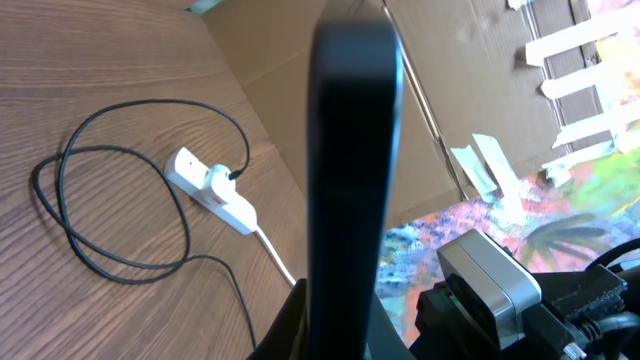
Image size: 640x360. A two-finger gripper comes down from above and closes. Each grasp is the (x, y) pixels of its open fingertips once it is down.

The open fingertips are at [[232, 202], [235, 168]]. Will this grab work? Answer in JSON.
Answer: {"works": true}

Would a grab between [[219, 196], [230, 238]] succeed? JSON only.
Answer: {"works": false, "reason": "finger_hits_object"}

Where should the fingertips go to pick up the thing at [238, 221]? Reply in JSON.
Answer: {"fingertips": [[220, 157], [240, 183]]}

